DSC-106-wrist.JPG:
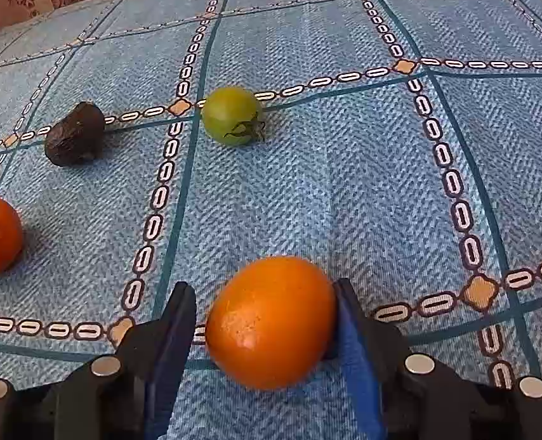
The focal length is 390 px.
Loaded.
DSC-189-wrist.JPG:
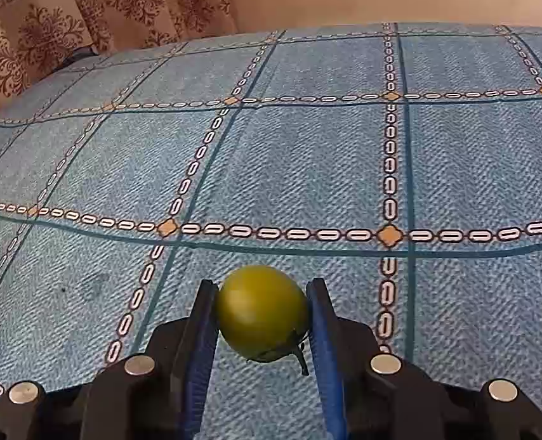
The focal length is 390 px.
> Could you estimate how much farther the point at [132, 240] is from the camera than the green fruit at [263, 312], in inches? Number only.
4.8
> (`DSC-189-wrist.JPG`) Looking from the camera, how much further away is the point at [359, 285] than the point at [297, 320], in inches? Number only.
2.8
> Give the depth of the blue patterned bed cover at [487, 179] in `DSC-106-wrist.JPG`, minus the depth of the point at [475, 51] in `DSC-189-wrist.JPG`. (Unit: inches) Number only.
-5.8
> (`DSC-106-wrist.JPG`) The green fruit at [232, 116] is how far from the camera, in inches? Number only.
6.6
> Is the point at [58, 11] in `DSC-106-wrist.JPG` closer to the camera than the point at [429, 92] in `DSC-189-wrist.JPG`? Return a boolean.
False
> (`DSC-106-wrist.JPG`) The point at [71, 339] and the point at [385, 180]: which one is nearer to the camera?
point at [71, 339]
